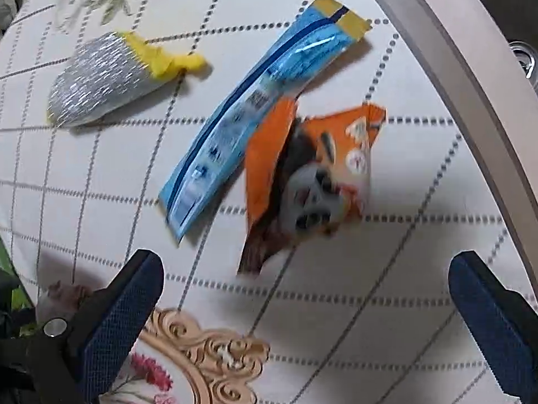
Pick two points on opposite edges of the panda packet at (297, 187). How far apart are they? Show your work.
Real size ~ 7.3 cm
Edge pixels: (245, 184), (368, 192)
Apparent size = sqrt((368 - 245)**2 + (192 - 184)**2) = 123 px
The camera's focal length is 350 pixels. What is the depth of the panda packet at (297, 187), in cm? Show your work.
Distance = focal length * real size / apparent size = 350 * 7.3 / 123 = 20.8 cm
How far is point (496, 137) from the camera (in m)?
0.176
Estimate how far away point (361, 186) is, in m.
0.194
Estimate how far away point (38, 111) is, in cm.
24.4
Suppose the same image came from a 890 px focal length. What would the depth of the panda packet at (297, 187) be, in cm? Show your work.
Distance = focal length * real size / apparent size = 890 * 7.3 / 123 = 52.8 cm
